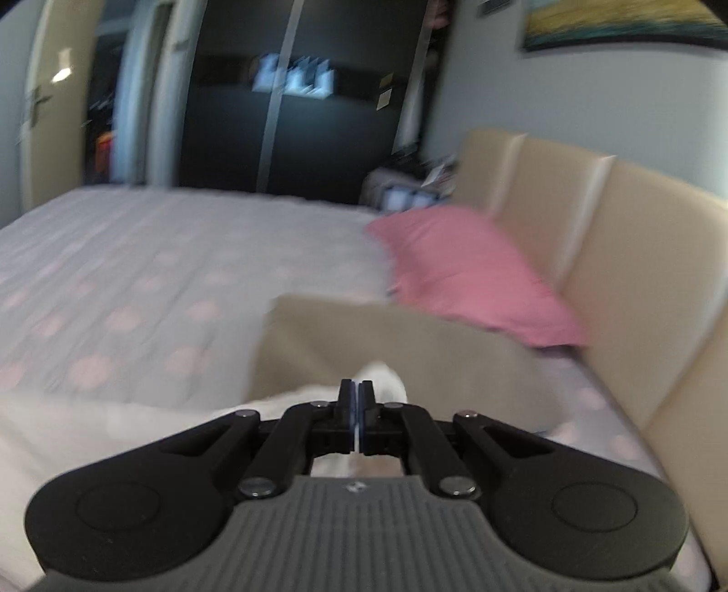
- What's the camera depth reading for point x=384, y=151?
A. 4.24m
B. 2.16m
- B. 2.16m
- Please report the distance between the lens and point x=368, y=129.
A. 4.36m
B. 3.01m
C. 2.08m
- C. 2.08m
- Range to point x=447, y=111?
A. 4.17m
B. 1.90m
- B. 1.90m
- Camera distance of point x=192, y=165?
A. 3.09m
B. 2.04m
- B. 2.04m
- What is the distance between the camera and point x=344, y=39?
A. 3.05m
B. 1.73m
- B. 1.73m
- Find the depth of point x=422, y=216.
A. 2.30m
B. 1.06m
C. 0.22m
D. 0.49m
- B. 1.06m
